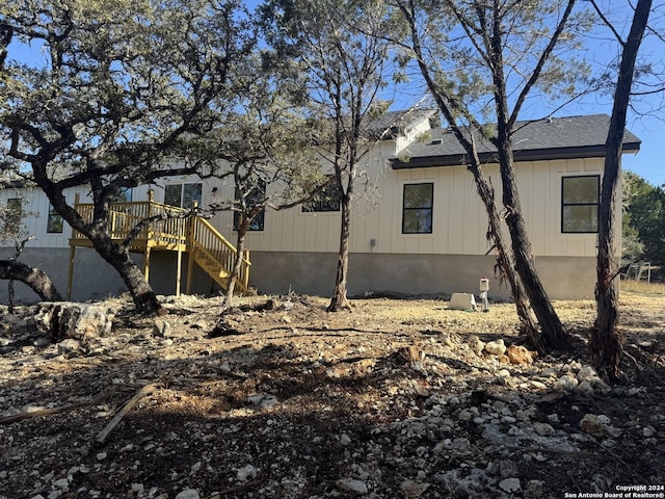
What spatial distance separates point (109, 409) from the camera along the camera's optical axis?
12.7 feet

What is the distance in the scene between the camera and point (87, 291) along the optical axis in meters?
17.5

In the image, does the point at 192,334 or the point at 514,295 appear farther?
the point at 192,334

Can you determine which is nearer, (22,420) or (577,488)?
(577,488)

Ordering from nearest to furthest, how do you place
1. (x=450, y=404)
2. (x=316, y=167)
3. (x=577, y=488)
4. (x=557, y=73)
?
(x=577, y=488)
(x=450, y=404)
(x=557, y=73)
(x=316, y=167)

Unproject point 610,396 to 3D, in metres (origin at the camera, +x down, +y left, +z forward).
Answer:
(1.30, -2.46, 3.96)

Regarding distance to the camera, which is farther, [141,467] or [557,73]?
[557,73]

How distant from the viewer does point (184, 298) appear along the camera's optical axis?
11.7 metres

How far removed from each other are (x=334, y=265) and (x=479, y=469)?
11.7 m

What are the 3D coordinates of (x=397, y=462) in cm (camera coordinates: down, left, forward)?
(140, -43, 296)

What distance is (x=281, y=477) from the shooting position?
2811mm

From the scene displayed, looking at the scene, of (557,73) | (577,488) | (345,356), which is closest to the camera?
(577,488)

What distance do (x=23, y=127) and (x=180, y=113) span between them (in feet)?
8.69

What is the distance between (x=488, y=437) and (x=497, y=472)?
0.49m

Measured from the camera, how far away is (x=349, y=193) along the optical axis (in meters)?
9.41

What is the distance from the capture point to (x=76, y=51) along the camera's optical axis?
7895 mm

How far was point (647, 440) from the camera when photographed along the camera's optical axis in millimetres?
3121

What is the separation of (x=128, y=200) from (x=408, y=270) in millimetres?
11217

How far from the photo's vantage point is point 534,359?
5.14m

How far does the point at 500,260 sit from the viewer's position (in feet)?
18.7

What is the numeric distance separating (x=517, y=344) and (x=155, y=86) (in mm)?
7802

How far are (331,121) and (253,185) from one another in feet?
7.97

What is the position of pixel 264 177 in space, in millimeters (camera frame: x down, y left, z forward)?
(-1909, 1799, 11836)
